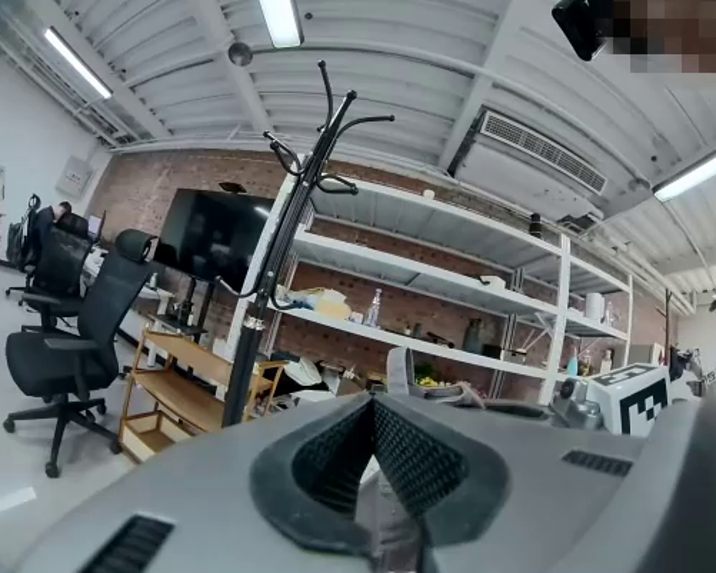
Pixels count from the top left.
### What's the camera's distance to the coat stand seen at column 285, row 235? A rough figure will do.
I'd say 50 cm.

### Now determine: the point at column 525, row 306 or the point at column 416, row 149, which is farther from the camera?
The point at column 416, row 149 is the more distant one.

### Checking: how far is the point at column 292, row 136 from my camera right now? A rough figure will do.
It's roughly 194 cm from the lens.

